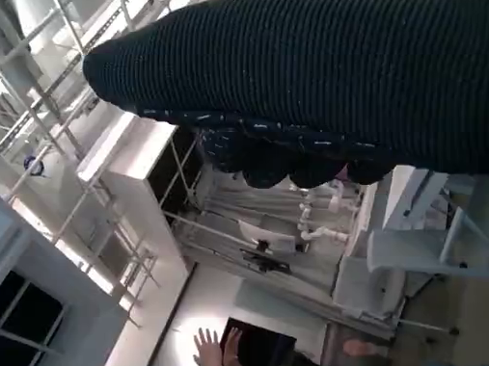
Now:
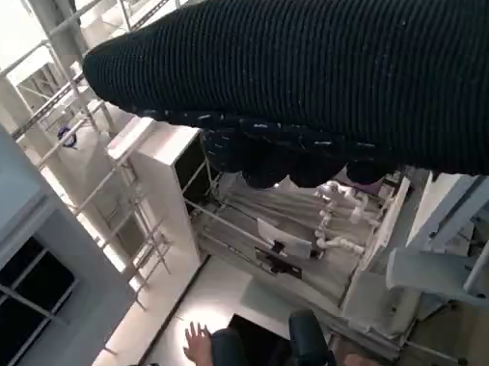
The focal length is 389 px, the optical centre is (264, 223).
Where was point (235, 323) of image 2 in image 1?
[233, 326]
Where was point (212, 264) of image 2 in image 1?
[200, 272]
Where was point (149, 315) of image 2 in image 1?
[143, 332]
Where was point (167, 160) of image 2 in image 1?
[139, 175]
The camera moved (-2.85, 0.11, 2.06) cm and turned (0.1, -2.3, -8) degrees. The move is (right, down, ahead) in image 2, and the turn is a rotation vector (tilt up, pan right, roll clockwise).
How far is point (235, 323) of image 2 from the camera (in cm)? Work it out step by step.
Match in image 1: (233, 326)
Lens distortion: small
Corrected for the turn = (233, 326) rotated by (-0.1, 2.3, 8) degrees = (235, 322)
Parallax in y = 322 − 323 = -1 px, too small to triangulate
Depth ≈ 445.7 cm
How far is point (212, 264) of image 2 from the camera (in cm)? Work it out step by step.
Match in image 1: (200, 272)
Lens distortion: small
Corrected for the turn = (200, 272) rotated by (-0.1, 2.3, 8) degrees = (210, 264)
Parallax in x = 210 − 212 = -2 px, too small to triangulate
Depth ≈ 492.1 cm
